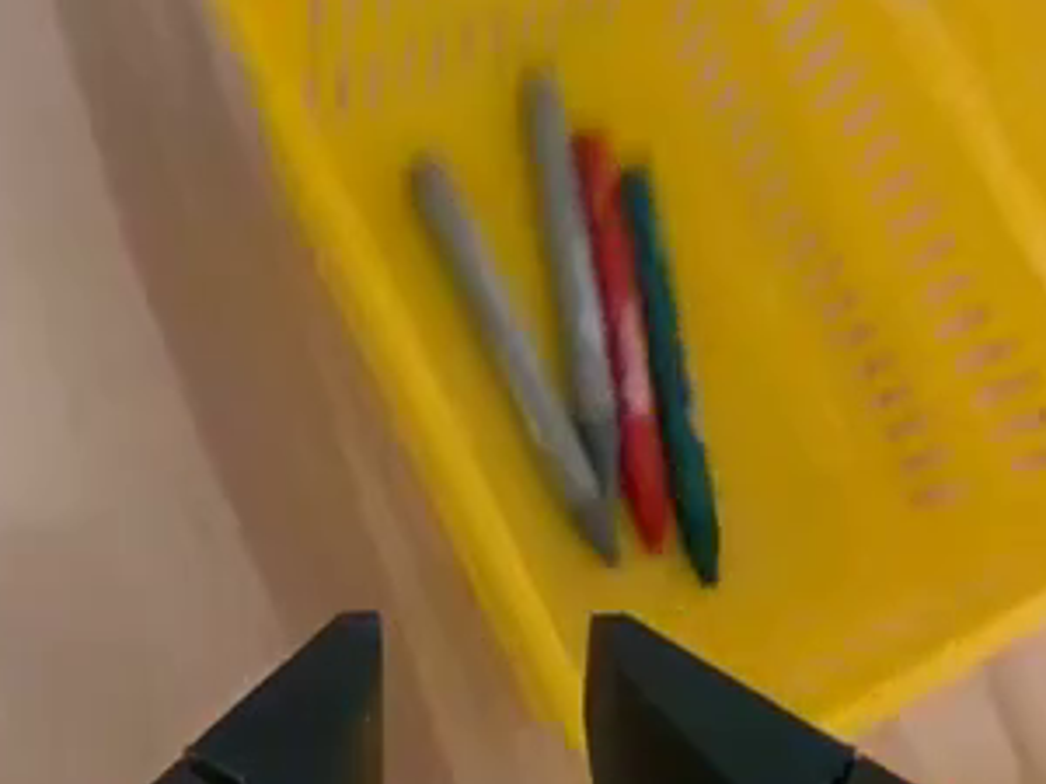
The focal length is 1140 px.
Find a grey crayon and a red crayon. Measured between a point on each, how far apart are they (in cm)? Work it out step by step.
Grey crayon: pixel (455, 231), depth: about 22.2 cm
Red crayon: pixel (594, 158), depth: about 23.3 cm
Gap across the image: about 3.4 cm
Depth gap = 23.3 - 22.2 = 1.1 cm
Total distance = sqrt(gap across the image^2 + depth gap^2) = sqrt(3.4^2 + 1.1^2) = 3.6 cm
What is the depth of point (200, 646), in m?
0.204
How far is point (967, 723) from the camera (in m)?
0.229
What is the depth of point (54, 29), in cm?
22.4
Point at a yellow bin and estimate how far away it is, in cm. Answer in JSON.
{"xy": [943, 493], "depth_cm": 20.8}
